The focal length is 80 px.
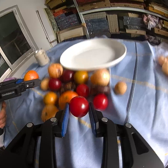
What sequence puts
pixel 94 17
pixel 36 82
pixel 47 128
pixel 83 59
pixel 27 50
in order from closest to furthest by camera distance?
pixel 47 128, pixel 36 82, pixel 83 59, pixel 94 17, pixel 27 50

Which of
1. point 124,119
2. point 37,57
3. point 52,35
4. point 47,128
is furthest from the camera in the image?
point 52,35

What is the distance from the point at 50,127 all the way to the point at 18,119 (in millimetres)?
239

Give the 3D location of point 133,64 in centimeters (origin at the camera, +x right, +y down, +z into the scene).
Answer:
(16.4, -6.6, 22.2)

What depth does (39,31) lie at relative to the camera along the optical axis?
1079 mm

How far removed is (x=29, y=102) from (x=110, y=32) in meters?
1.441

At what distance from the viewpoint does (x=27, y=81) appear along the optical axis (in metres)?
0.139

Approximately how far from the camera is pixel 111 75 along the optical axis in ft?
0.691

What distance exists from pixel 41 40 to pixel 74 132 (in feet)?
5.260

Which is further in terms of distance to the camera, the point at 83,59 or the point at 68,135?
the point at 83,59

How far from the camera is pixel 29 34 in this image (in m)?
0.954

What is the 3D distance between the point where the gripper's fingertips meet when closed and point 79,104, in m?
0.025

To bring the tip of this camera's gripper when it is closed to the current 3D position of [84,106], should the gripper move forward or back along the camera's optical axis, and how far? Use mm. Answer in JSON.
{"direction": "back", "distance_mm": 22}

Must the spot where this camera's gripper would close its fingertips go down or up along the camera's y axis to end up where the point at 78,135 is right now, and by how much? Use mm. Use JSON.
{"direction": "down", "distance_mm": 59}

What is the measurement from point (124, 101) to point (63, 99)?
0.421 ft

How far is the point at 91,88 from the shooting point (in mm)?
170

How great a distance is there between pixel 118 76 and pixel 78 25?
136.8 centimetres

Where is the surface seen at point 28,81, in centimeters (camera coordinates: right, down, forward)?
(-12.1, -0.6, 14.3)

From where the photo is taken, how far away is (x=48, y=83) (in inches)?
9.09

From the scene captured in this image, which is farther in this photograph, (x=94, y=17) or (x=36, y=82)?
(x=94, y=17)

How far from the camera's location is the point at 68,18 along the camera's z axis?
1.146 metres

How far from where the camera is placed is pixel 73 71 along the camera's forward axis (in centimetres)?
21.7

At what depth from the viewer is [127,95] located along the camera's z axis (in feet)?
0.525

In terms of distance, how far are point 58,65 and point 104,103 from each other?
6.18 inches

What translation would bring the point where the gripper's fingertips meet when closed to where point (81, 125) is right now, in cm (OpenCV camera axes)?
(0.3, 4.3, 1.4)

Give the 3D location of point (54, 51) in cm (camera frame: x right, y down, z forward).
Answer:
(-20.9, -23.9, 51.3)

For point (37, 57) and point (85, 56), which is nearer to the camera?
point (85, 56)
